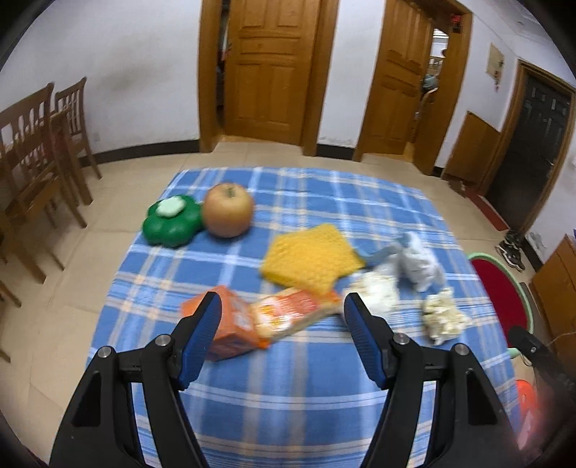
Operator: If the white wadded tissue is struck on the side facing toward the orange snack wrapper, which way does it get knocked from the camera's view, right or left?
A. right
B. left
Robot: A. right
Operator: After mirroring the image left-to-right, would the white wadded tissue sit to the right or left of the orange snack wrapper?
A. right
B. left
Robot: B. left
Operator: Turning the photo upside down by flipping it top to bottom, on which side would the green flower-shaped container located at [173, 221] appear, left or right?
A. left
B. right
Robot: A. left
